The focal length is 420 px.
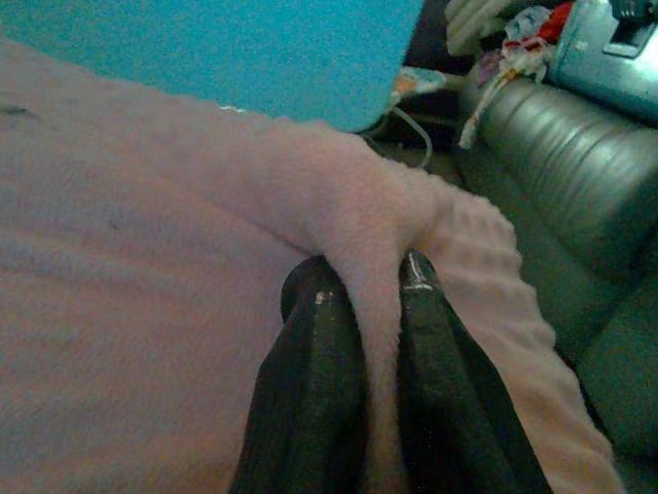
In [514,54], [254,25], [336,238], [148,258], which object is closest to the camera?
[336,238]

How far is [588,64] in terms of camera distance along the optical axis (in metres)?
0.89

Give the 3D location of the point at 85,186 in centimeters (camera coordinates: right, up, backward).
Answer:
(-6.7, 1.5, -11.5)

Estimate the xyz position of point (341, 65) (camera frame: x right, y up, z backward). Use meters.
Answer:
(0.010, 0.141, -0.331)

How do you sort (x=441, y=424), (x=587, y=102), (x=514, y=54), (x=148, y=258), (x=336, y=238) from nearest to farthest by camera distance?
(x=441, y=424), (x=336, y=238), (x=148, y=258), (x=587, y=102), (x=514, y=54)

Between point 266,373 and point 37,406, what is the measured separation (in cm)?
4.5

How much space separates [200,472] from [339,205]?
53mm

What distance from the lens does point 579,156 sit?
0.72 meters

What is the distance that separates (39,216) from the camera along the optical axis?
0.345 ft

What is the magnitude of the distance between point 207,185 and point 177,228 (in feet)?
0.05

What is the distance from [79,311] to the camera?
89 mm

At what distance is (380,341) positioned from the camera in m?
0.07

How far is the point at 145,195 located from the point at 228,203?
0.03 m

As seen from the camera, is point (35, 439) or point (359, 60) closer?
point (35, 439)

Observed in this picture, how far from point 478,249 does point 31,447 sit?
0.14 metres

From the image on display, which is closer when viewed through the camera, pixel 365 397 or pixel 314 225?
pixel 365 397

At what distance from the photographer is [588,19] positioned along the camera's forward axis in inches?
36.13

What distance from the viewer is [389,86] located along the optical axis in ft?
1.10

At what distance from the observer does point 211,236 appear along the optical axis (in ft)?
0.35

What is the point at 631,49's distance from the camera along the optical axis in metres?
0.76

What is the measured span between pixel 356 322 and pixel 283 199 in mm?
39

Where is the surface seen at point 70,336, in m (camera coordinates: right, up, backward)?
(-0.052, -0.019, -0.084)

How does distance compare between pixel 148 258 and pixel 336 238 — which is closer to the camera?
pixel 336 238
